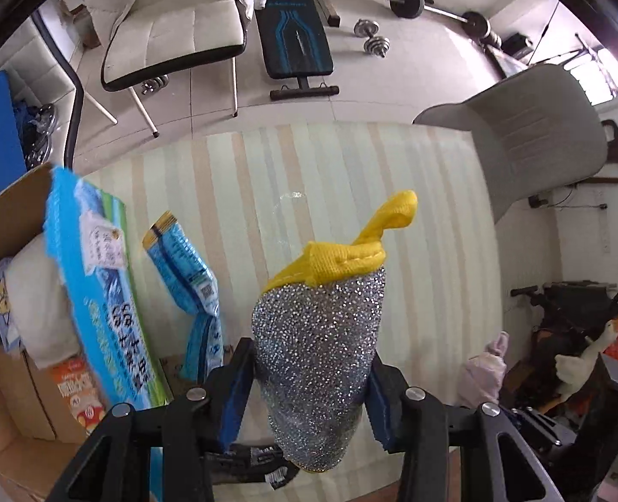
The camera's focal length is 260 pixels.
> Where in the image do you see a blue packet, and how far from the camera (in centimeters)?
column 190, row 262, 18.9 cm
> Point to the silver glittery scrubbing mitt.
column 319, row 361
